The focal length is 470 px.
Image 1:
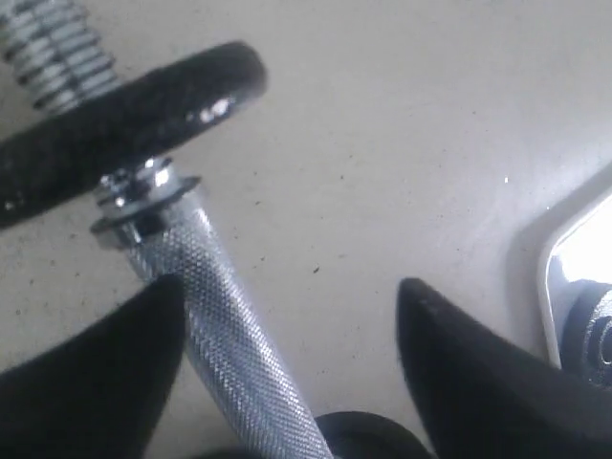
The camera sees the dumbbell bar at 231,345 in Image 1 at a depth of 13.5 centimetres.
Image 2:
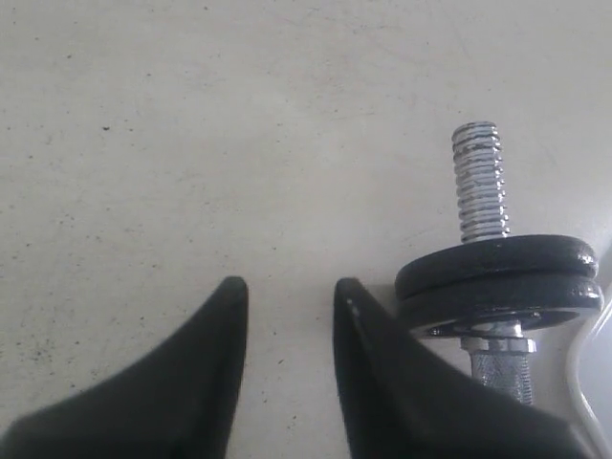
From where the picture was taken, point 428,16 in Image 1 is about 26.4 centimetres away.
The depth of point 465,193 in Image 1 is 28.3 centimetres.
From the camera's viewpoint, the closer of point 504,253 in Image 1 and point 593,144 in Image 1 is point 504,253 in Image 1.
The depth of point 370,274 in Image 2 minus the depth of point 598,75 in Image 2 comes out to -17.1 centimetres.
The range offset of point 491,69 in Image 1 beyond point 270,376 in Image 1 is 15.1 centimetres.
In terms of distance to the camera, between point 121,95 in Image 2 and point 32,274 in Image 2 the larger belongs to point 121,95 in Image 2.
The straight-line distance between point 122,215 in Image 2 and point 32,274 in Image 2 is 4.2 centimetres.
